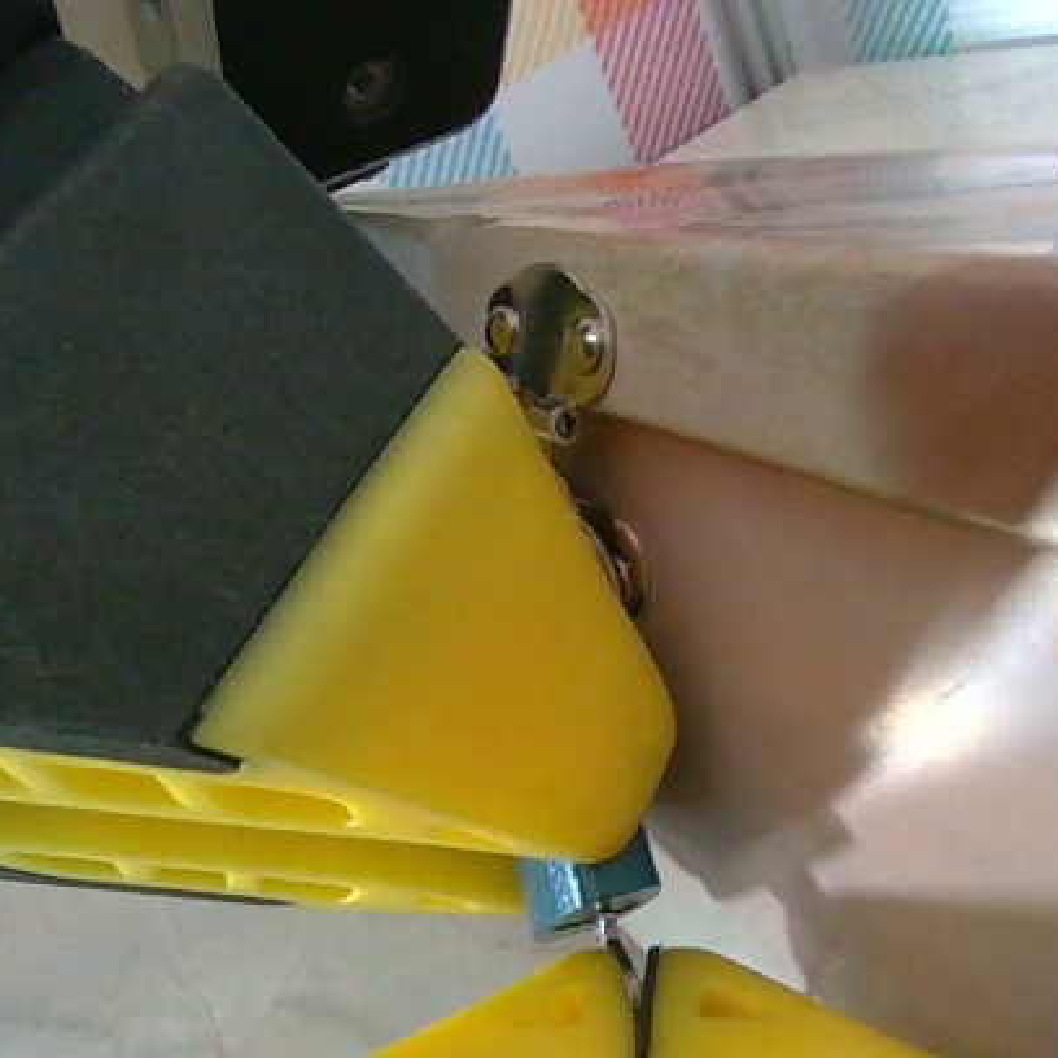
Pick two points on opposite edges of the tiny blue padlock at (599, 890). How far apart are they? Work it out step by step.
Actual span ≈ 1.3 cm
Endpoints: (526, 910), (656, 875)
Span in the image = √((656 − 526)² + (910 − 875)²) = 135 px
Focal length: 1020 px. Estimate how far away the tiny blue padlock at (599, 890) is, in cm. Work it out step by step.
Depth = focal length × actual span ÷ span in the image = 1020 × 1.3 ÷ 135 = 9.8 cm
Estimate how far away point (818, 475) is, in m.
0.075
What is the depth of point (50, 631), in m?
0.061
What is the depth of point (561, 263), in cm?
9.2
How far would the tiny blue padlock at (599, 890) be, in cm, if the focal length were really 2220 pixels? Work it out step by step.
Depth = focal length × actual span ÷ span in the image = 2220 × 1.3 ÷ 135 = 21.4 cm
